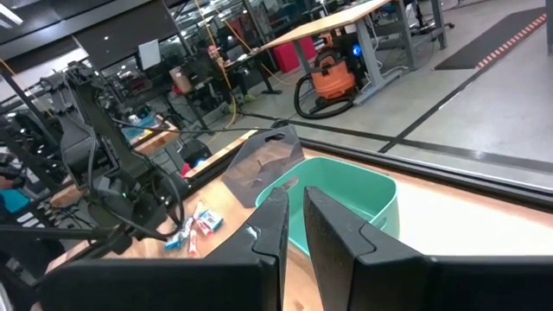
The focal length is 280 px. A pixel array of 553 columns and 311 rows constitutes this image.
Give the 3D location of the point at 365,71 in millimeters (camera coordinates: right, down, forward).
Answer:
(1026, -917, 3163)

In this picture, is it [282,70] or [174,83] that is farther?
[282,70]

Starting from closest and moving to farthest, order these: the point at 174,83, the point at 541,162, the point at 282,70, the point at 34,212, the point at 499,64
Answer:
1. the point at 541,162
2. the point at 34,212
3. the point at 499,64
4. the point at 174,83
5. the point at 282,70

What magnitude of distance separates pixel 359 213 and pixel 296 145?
0.244 m

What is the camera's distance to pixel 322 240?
0.083 metres

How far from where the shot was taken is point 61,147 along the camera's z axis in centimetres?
48.8

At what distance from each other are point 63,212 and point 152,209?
4.843 ft

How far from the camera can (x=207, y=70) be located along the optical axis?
3.972 m

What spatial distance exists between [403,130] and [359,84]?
4.000 feet

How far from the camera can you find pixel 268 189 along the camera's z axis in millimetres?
478

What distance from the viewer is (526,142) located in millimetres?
1534

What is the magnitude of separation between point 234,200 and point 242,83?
400.5 centimetres

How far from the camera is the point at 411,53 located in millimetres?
2971

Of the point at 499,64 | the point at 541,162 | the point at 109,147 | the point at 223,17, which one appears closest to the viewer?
the point at 109,147

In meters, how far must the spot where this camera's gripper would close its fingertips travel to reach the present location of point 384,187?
0.308

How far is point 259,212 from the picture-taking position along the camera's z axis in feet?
0.269

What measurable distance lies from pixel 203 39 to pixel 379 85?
286.4 centimetres

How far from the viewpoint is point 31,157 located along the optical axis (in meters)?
1.582

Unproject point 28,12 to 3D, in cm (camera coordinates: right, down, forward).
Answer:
(-302.4, -171.6, 342.1)

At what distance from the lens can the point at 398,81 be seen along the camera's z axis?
2969mm

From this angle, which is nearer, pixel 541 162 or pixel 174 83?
pixel 541 162

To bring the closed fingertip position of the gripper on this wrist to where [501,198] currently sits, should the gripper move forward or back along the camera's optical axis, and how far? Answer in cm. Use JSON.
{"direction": "forward", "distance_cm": 24.8}

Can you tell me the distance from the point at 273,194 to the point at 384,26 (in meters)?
3.407

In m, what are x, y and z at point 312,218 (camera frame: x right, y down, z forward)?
(0.012, 0.022, 0.093)

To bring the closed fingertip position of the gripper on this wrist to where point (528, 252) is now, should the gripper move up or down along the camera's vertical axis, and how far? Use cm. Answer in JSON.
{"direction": "down", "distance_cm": 8.8}

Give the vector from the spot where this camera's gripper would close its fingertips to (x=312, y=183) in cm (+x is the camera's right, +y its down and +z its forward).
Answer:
(5.7, 3.7, 39.7)

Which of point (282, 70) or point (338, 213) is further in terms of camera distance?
point (282, 70)
